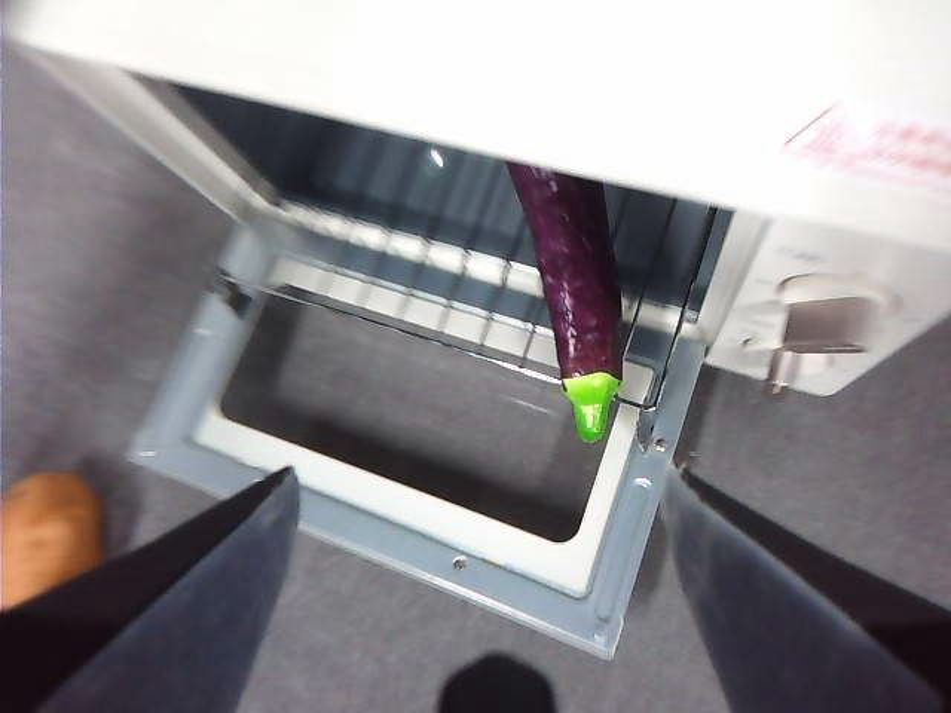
Centering the tool tip on the cream oven calls for a sideways translation of 0.013 meters to the left.
The lateral and vertical move bringing the gripper in line with the orange-brown potato is 0.251 meters to the left and 0.163 meters down.
The straight-line distance between the gripper tips and the dark purple eggplant is 0.173 meters.
In the wrist camera image, the vertical offset of the cream oven from the gripper's pointing line is 0.083 meters up.
In the gripper's forward direction, the gap from the tips to the cream oven measures 0.133 meters.
